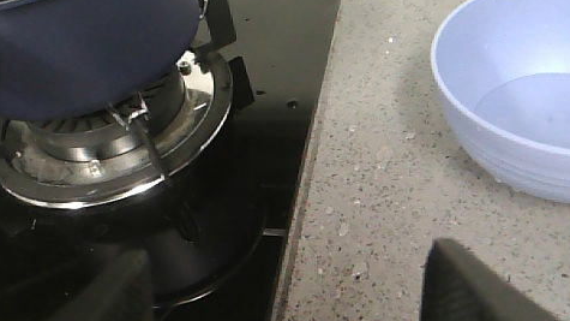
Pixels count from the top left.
Is 460mm more than the distance from the fingertips to the light-blue bowl at 557,84?
yes
